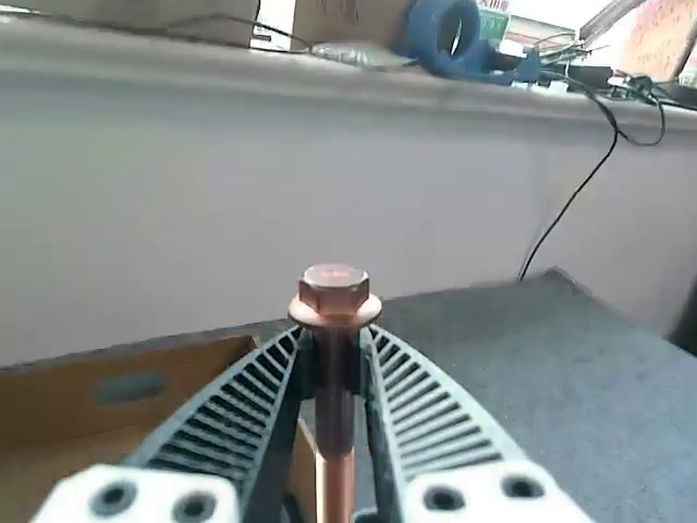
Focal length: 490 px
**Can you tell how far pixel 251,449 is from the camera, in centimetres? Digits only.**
8.6

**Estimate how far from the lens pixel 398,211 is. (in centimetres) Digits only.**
53.4

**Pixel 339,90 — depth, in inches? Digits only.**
16.4

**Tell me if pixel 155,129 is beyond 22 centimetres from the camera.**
yes

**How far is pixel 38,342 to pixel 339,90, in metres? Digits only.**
0.324

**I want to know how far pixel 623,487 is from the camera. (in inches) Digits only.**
15.4

